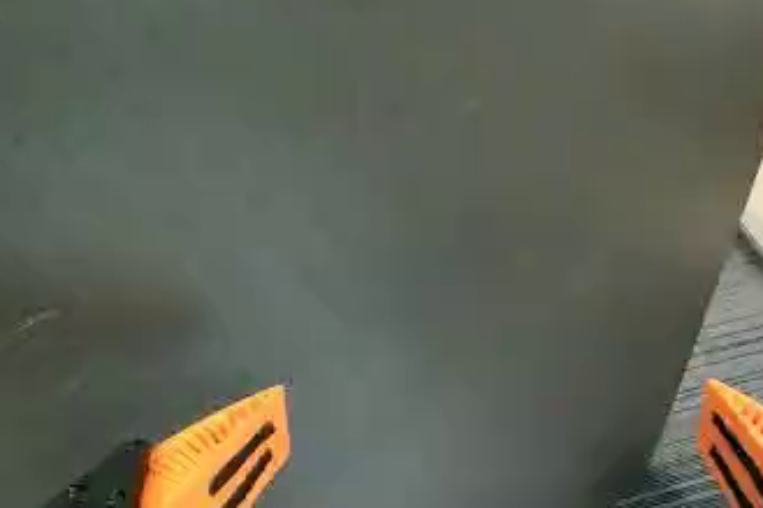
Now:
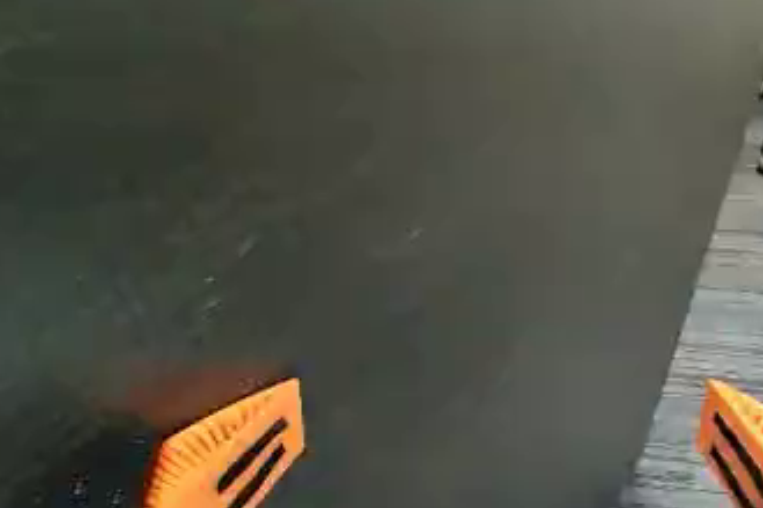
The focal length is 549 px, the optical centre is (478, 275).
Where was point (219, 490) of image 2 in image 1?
on the gripper
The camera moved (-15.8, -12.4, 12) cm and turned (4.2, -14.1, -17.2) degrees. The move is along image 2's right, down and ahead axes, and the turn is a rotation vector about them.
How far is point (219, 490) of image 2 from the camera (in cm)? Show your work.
Match in image 1: it moves with the camera, so can't triangulate
Depth ~ 14.4 cm
